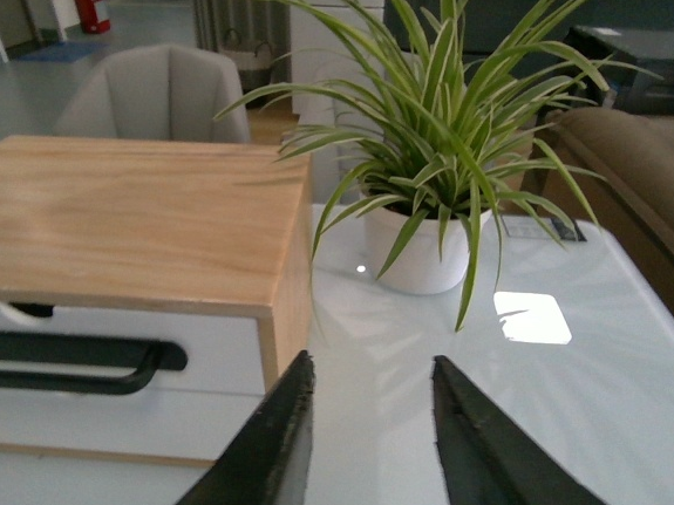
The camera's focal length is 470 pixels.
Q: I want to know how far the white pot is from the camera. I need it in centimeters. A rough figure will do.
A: ~59 cm
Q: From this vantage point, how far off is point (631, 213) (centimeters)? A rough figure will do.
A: ~118 cm
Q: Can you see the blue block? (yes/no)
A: No
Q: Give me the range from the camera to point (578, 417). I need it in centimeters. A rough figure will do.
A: ~49 cm
